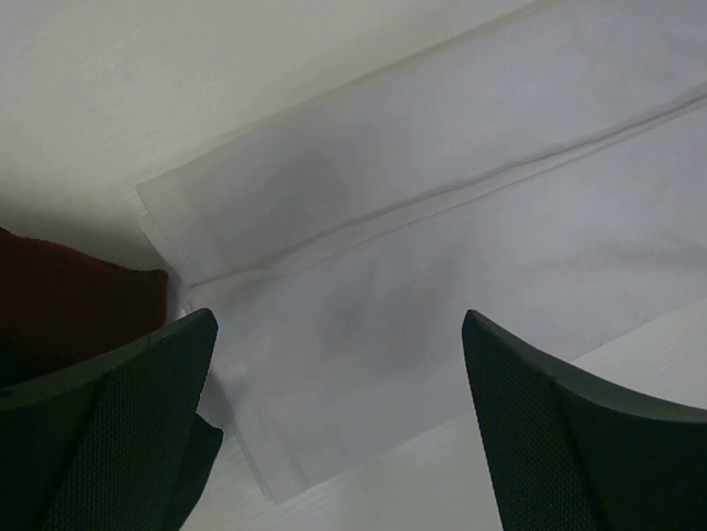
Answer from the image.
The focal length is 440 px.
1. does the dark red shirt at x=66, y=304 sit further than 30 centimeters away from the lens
no
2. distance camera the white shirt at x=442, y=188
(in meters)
around 0.239 meters
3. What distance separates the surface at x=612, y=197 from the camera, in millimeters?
around 254 millimeters
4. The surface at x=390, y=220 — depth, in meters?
around 0.236 meters
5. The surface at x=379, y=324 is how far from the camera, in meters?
around 0.242 meters
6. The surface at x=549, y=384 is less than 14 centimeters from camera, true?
yes
